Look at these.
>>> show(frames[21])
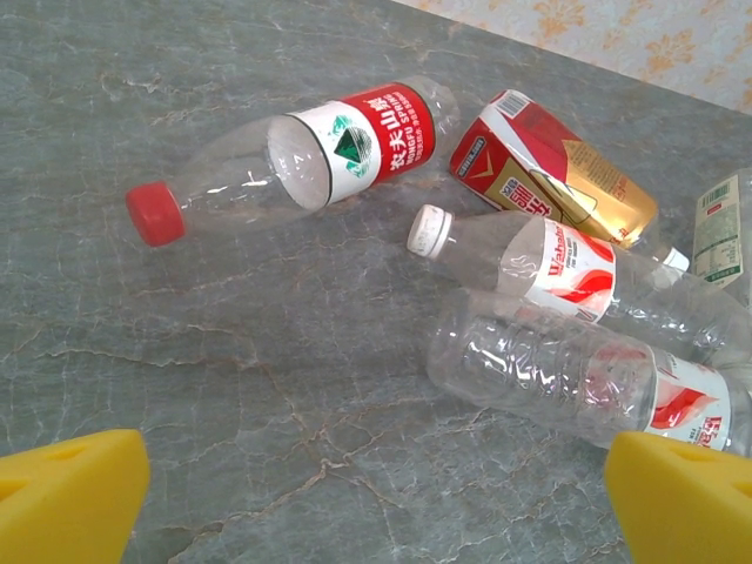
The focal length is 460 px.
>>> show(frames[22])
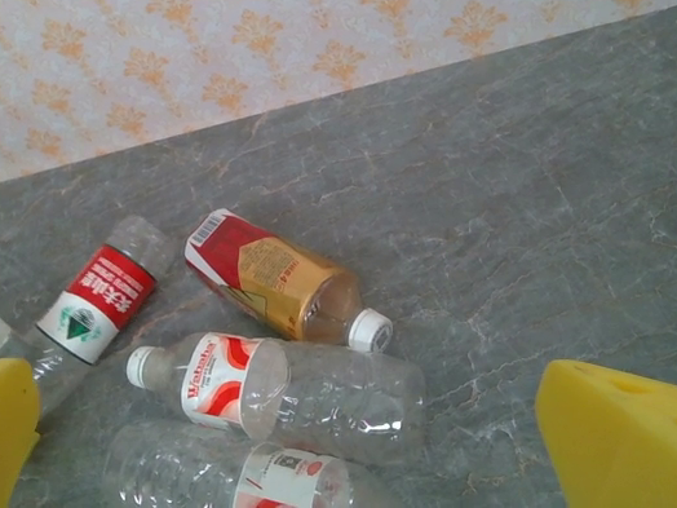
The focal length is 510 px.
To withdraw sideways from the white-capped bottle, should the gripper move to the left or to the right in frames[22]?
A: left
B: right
B
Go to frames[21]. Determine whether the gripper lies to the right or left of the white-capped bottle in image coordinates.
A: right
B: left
B
